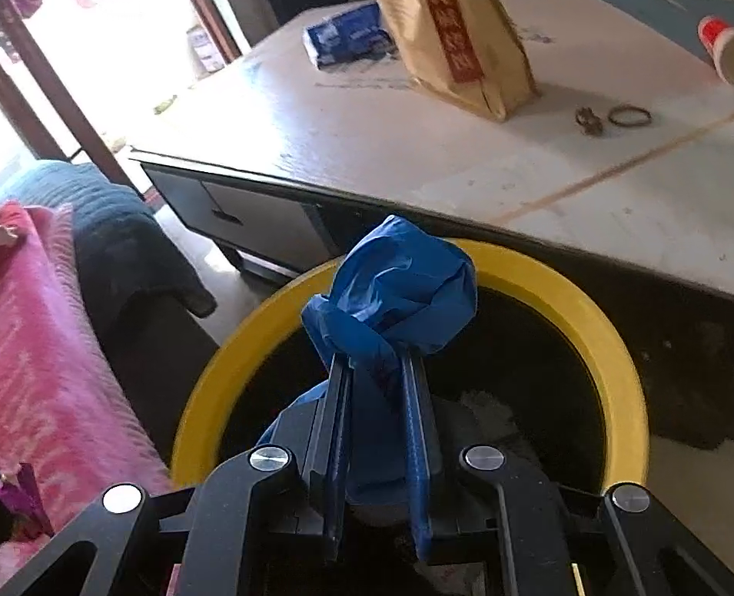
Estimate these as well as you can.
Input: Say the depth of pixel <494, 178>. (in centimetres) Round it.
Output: From where the picture was taken, pixel <494, 178> is about 46 centimetres away.
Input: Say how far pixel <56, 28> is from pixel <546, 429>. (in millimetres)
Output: The segment joining pixel <56, 28> and pixel <546, 429> has a length of 2538 millimetres.
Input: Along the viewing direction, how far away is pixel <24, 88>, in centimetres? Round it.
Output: Seen from the camera, pixel <24, 88> lies at a depth of 125 centimetres.
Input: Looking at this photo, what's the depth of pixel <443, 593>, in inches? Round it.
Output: From where the picture was taken, pixel <443, 593> is about 14 inches away.
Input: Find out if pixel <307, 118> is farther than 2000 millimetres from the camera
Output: No.
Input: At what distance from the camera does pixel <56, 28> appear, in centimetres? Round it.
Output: Measured from the camera, pixel <56, 28> is 166 centimetres away.
